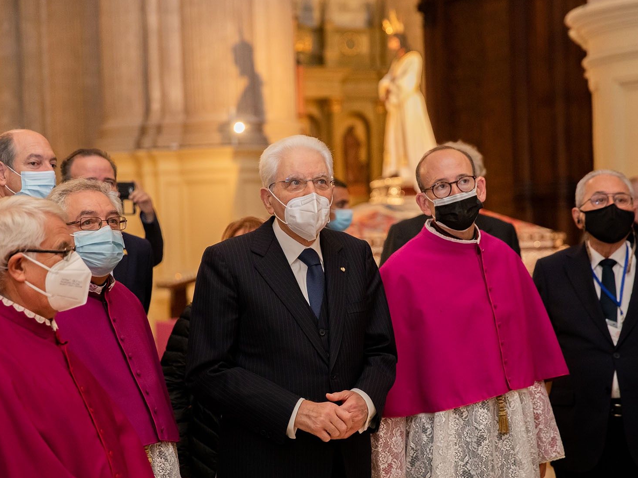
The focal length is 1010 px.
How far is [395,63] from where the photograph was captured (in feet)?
36.2

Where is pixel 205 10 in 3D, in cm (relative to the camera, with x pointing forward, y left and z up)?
(1013, 113, 229)

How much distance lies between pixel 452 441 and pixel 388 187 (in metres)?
7.11

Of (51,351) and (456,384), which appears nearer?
(51,351)

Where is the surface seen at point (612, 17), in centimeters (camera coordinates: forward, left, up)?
(630, -184, 139)

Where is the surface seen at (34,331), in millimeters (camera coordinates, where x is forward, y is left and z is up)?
(2482, 702, -229)

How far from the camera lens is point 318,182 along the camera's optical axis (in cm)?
302

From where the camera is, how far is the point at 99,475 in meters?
2.44

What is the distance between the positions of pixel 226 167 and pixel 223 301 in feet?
23.3

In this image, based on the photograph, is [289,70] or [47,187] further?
[289,70]

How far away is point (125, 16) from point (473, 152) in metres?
6.99

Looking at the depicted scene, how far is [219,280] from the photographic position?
2.95 metres

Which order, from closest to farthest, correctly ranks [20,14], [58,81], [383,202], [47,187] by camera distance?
1. [47,187]
2. [383,202]
3. [58,81]
4. [20,14]

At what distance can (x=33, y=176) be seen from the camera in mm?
3674

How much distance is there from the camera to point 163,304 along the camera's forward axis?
33.5ft

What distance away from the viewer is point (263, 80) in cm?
1032

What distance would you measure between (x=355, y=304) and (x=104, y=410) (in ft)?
2.69

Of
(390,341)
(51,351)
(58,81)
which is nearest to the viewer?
(51,351)

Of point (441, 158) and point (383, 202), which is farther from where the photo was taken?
point (383, 202)

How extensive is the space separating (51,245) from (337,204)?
4.35m

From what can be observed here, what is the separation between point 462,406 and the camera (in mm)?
3244

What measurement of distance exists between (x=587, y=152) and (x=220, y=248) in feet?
34.0

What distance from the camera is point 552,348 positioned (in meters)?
3.50
